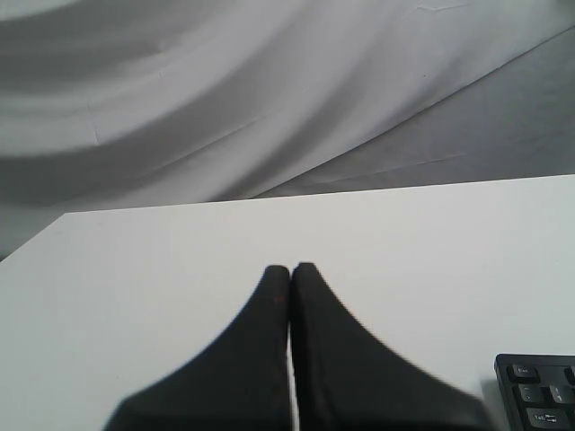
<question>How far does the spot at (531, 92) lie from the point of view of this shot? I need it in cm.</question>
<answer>107.7</answer>
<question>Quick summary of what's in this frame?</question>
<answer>A mostly bare white table with part of a black keyboard at the lower right, a draped grey-white cloth behind it, and dark gripper fingers at the bottom.</answer>
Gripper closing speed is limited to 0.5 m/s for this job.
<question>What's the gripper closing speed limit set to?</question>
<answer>The gripper closing speed limit is 0.5 m/s.</answer>
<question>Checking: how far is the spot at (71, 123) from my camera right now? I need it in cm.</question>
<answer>112.2</answer>
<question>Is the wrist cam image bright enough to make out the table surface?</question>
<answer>Yes, the scene is well lit and the white table is clearly visible.</answer>
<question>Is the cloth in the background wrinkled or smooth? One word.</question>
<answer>Wrinkled</answer>
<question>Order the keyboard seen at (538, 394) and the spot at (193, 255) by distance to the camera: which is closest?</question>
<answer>keyboard seen at (538, 394)</answer>
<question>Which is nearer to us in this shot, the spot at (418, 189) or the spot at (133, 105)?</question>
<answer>spot at (418, 189)</answer>
